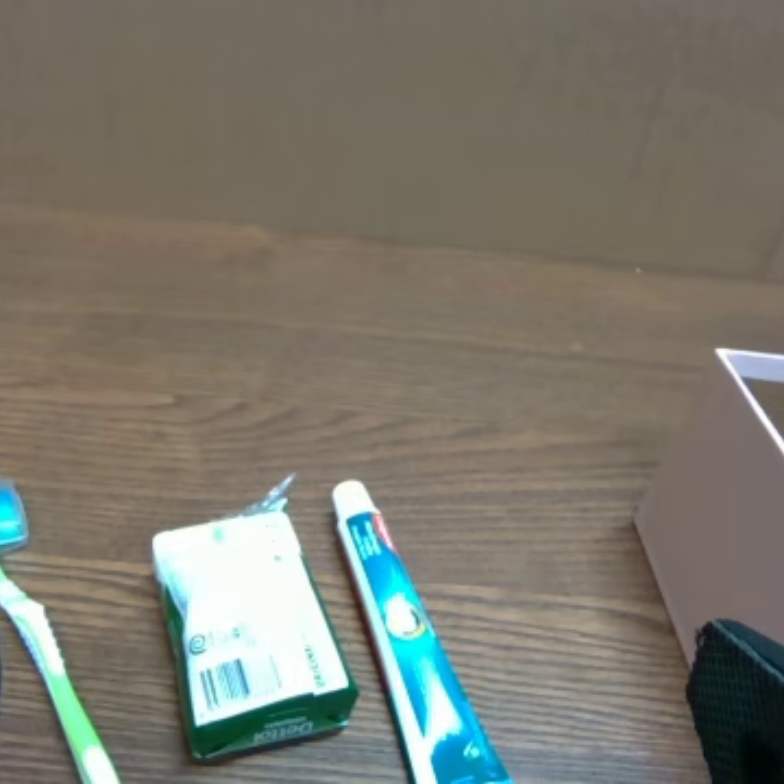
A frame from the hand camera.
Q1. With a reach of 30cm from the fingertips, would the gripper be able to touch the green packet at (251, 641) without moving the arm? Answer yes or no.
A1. Yes.

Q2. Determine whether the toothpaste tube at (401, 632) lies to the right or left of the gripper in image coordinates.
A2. Right.

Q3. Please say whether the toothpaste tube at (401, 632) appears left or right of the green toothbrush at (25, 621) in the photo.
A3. Right.

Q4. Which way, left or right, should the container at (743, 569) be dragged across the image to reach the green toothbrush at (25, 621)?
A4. Left.

